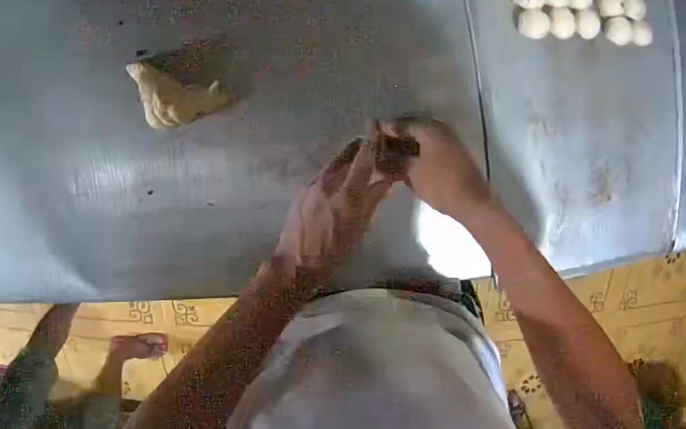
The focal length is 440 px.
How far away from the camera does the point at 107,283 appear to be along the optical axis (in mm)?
559

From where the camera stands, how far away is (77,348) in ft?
4.86

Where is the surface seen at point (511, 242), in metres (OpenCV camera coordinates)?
(0.158, 0.025, 0.389)

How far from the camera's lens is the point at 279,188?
0.51 m

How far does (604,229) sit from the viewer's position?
1.766 feet

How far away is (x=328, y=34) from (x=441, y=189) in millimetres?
213

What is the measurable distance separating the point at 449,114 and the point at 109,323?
1.54 meters

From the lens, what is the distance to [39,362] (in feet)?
3.03

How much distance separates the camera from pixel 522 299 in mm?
388

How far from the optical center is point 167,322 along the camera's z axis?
56.14 inches

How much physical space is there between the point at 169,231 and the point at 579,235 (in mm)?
550

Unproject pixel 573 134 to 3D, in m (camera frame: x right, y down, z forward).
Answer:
(0.300, -0.104, 0.506)

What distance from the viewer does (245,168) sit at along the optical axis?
50.0 cm

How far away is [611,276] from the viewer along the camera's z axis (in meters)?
1.46

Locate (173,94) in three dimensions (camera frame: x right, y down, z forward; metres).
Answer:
(-0.186, -0.135, 0.447)
